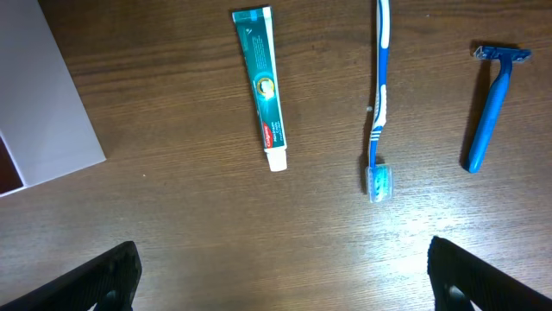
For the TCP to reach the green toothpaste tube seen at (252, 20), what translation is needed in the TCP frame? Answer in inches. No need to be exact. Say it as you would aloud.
one inch to the left; three inches up; eight inches forward

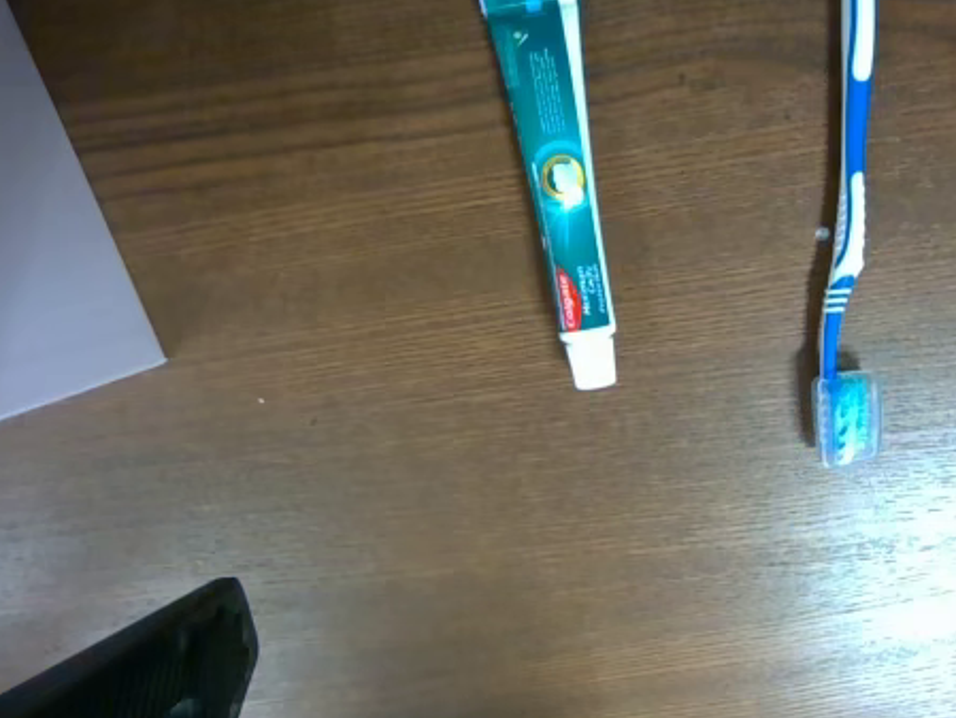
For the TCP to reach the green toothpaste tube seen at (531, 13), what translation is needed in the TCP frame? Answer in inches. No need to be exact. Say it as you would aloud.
one inch to the left; three inches up; eight inches forward

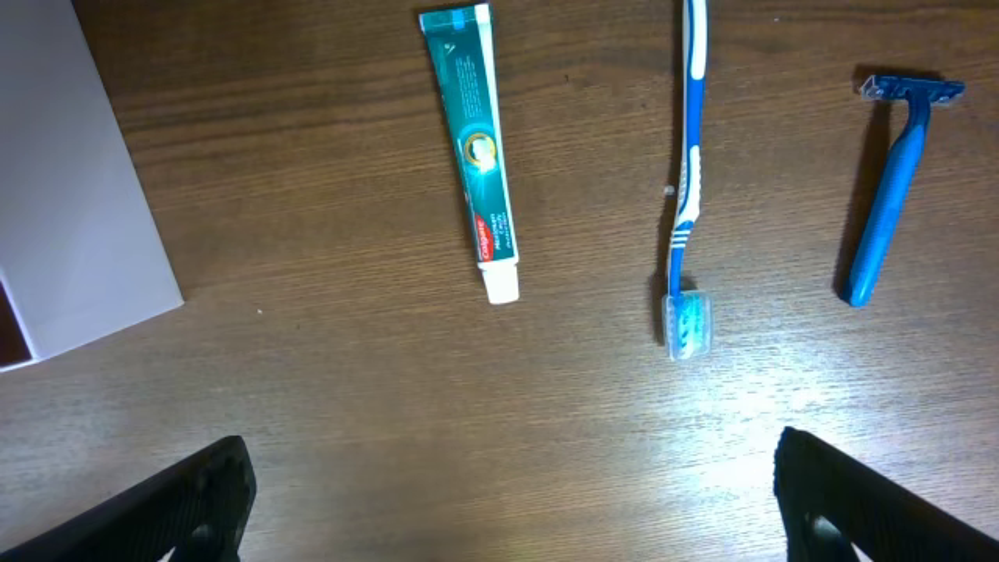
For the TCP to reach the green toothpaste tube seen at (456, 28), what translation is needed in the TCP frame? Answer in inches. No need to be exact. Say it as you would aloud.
one inch to the left; three inches up; eight inches forward

